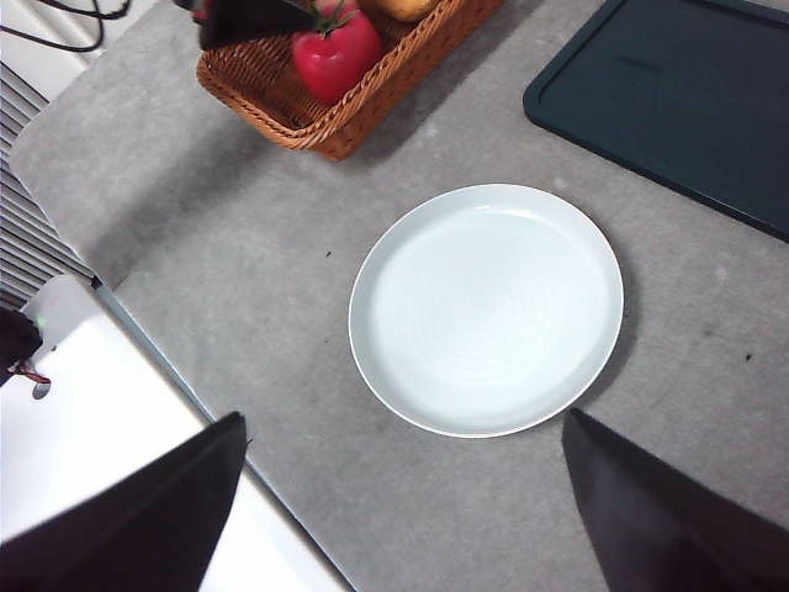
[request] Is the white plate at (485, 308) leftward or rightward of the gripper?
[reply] right
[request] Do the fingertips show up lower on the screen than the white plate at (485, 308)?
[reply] yes
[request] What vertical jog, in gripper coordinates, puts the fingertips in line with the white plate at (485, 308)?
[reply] down by 3.0 in
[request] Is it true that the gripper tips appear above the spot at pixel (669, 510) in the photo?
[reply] yes
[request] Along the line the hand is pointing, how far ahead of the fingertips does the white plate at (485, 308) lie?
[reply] 9.9 in
